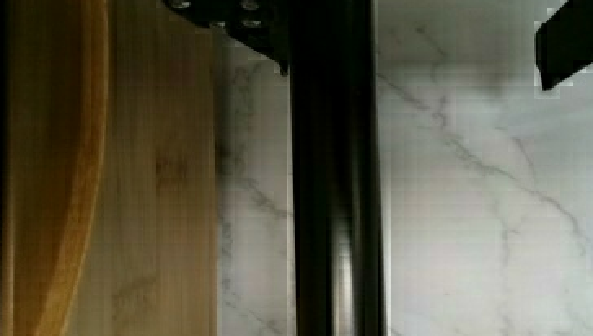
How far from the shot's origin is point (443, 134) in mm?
202

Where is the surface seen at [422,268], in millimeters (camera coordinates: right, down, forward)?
(51, 40, 199)

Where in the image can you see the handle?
(336,209)

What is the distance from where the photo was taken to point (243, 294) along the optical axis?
0.688 feet

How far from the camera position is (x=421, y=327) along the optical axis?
0.197 m

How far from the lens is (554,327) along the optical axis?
190mm

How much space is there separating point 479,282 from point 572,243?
0.038 metres

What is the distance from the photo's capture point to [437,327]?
19.7 centimetres

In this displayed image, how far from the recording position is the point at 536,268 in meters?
0.193

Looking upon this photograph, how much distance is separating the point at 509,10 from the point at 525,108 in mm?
41

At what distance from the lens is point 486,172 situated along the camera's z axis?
199 mm

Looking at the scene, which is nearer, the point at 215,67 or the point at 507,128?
the point at 507,128

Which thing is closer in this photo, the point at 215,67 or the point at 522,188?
the point at 522,188

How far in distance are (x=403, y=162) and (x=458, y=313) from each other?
64 mm

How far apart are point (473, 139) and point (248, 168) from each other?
0.093 meters

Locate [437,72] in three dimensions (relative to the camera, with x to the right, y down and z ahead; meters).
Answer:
(0.058, -0.039, 0.205)

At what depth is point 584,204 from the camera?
192mm

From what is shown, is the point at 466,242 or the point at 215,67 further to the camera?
the point at 215,67
